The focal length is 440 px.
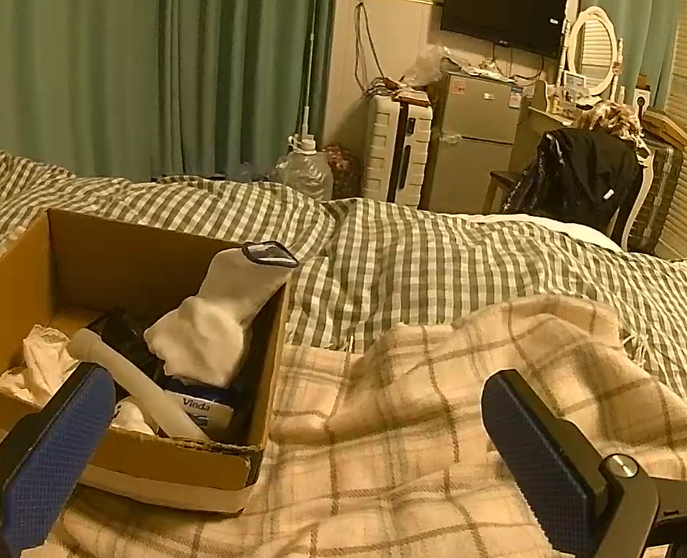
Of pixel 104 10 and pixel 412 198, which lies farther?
pixel 412 198

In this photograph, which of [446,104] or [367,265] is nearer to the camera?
[367,265]

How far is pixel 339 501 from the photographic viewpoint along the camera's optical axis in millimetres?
277

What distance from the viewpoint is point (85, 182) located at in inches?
21.51

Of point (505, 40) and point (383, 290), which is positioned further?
point (505, 40)

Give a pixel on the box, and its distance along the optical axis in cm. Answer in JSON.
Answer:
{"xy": [171, 466], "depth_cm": 21.3}

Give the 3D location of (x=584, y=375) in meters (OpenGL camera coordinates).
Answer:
(0.193, -0.080, -0.311)

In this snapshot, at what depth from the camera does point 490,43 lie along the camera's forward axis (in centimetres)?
206.3

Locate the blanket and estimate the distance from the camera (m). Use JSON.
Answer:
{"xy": [409, 510], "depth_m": 0.255}

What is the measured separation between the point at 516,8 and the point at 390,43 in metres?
0.747

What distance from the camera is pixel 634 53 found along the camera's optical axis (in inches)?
78.82

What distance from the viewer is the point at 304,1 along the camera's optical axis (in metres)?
1.984

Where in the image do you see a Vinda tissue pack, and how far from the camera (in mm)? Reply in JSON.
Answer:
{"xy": [203, 405], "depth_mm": 283}

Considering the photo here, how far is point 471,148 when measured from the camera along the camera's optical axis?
6.524 feet

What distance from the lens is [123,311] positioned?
0.331 m

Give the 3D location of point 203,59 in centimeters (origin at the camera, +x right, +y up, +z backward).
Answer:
(-73.6, 117.5, -207.9)

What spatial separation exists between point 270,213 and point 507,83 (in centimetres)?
176.4

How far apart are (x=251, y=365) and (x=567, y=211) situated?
4.546ft

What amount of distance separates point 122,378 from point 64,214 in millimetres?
151

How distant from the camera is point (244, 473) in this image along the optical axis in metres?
0.221
